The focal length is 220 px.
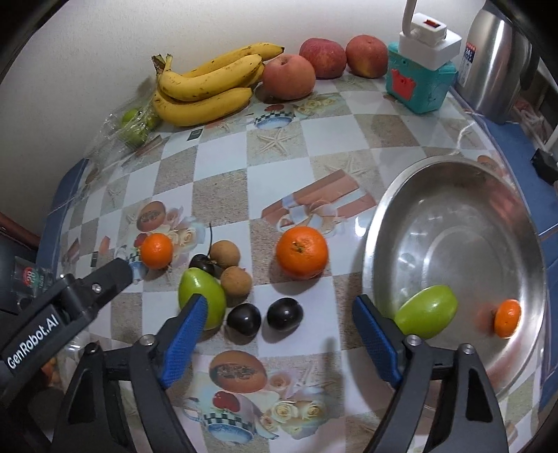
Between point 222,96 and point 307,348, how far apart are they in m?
0.31

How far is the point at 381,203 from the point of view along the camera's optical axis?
146mm

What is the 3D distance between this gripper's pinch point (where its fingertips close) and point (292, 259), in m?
0.03

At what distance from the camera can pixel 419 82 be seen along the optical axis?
0.16 m

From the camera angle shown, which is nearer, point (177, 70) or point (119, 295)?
point (119, 295)

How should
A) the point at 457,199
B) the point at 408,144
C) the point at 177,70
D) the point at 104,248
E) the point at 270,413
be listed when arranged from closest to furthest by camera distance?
the point at 270,413 < the point at 457,199 < the point at 408,144 < the point at 104,248 < the point at 177,70

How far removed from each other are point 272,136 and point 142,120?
232 mm

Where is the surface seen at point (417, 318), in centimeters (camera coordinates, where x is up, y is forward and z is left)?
(-5.3, 11.6, -9.5)

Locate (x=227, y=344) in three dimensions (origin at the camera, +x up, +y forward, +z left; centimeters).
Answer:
(-9.0, 16.5, 4.3)

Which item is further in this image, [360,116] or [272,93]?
[272,93]

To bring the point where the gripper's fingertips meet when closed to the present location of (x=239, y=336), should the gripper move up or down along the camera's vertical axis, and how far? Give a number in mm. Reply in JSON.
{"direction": "down", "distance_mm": 45}

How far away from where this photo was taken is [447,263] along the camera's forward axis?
0.483 feet

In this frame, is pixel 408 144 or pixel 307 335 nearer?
pixel 307 335

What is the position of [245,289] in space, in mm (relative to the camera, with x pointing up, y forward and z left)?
(-38, 162, 25)

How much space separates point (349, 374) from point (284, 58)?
14.00 inches

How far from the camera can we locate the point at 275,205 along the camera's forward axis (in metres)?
0.20

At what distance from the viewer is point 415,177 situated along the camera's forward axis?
0.488ft

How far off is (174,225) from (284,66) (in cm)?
23.8

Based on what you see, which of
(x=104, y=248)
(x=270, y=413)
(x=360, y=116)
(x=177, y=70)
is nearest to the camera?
(x=270, y=413)

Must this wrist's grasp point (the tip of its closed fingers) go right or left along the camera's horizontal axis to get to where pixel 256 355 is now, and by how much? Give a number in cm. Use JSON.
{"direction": "left", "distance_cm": 1.9}

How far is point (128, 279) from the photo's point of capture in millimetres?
107

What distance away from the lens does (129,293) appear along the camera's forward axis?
8.00 inches

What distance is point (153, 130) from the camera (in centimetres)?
30.4

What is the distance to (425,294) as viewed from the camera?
0.12 m

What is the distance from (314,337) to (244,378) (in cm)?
6.9

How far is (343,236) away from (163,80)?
1.106 feet

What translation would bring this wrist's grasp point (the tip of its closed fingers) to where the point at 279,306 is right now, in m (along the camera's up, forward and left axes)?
(-0.011, 0.017, 0.000)
